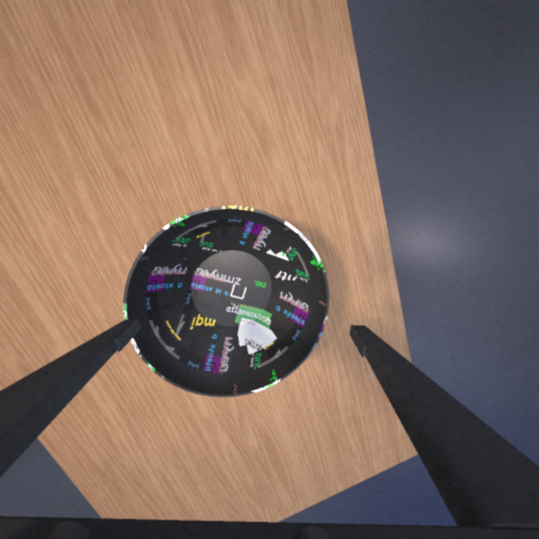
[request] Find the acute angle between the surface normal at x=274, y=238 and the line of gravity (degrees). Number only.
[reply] 54
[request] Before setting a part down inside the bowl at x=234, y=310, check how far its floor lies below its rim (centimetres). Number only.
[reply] 4
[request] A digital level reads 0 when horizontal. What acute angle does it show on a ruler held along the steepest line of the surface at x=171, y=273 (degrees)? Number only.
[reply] 49
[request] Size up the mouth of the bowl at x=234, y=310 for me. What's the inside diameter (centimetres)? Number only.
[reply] 11
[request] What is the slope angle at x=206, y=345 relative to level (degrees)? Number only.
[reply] 49
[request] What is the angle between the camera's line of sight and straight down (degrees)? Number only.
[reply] 16
